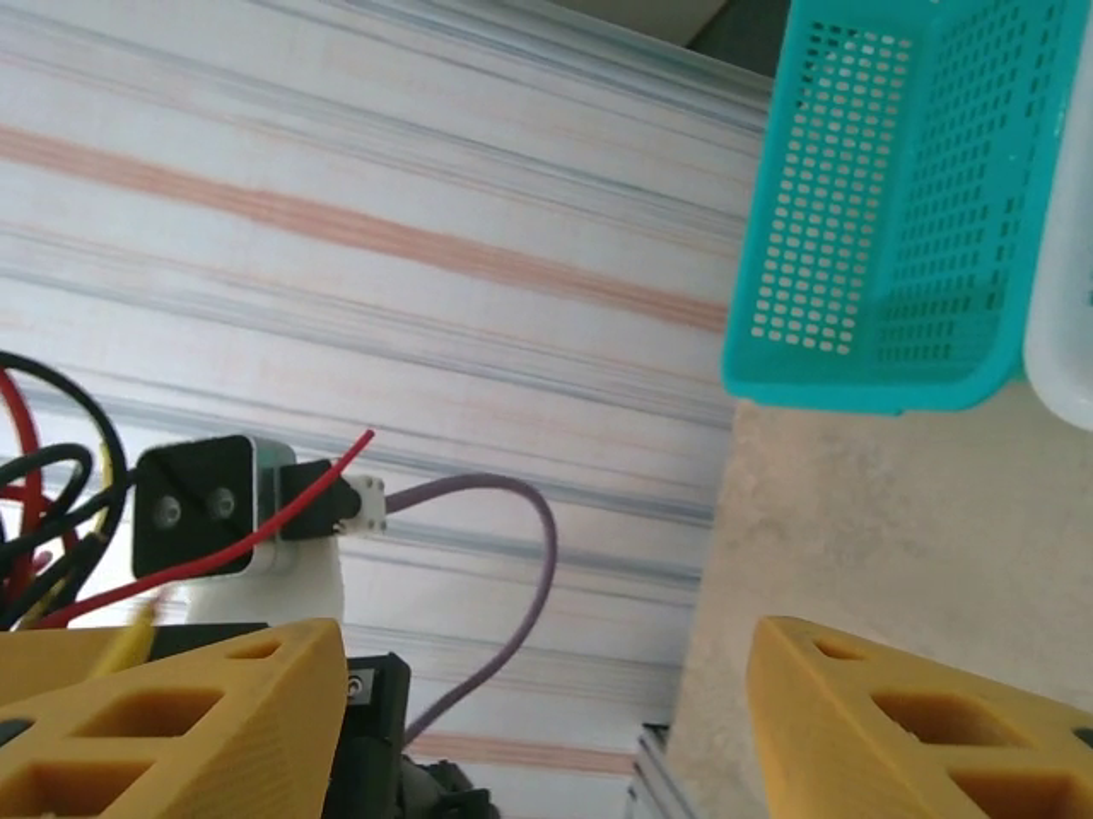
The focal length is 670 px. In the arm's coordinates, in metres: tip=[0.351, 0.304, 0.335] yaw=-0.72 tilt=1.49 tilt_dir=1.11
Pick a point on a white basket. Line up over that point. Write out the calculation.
White basket: at (1061, 319)
Where the gripper would land: right of the picture
Error right in the picture ≈ 0.001 m
Error up in the picture ≈ 0.171 m
Picture right, in the arm's axes = (cos(yaw), sin(yaw)) = (cos(-0.72), sin(-0.72)) = (0.752, -0.659)
Picture up, in the arm's axes = (-sin(yaw), cos(yaw)) = (0.659, 0.752)
Move = error right · picture right + error up · picture up = 0.001 · (0.752, -0.659) + 0.171 · (0.659, 0.752) = (0.113, 0.128) m
Goal = tip + move = (0.351, 0.304) + (0.113, 0.128) = (0.464, 0.432) m
Length of the move = √(0.113² + 0.128²) = 0.171 m
Lined up before the move (within 0.02 m)? 0.171 ≥ 0.02, so no
